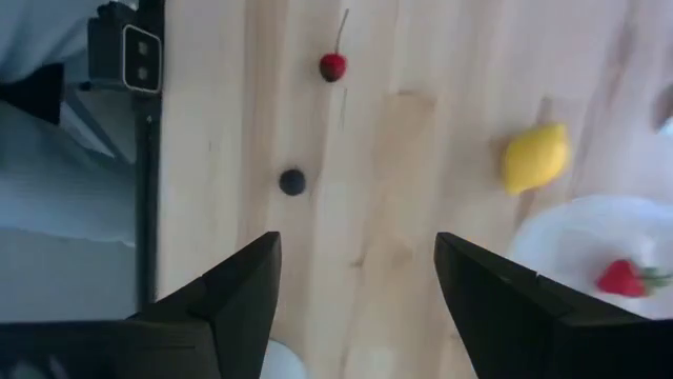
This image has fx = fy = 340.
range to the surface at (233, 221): 0.306 m
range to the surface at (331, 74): 0.270 m
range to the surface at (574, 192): 0.302 m
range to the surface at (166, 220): 0.306 m
